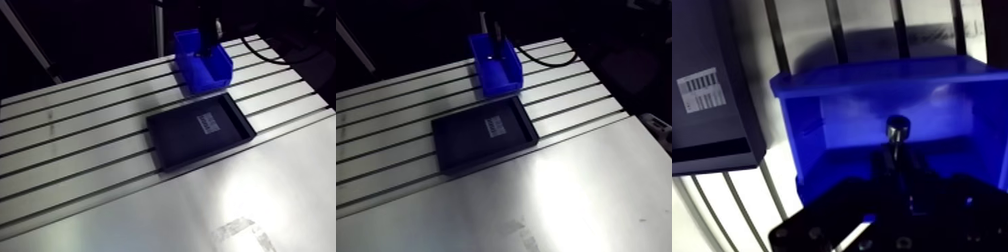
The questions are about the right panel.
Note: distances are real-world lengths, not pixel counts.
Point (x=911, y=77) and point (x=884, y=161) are two inches apart.
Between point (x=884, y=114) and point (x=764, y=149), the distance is four inches.
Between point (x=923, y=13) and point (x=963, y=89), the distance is three inches.
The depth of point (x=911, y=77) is six inches.
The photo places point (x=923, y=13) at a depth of seven inches.
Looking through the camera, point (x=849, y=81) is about six inches away.
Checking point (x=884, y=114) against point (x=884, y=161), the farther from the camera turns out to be point (x=884, y=114).
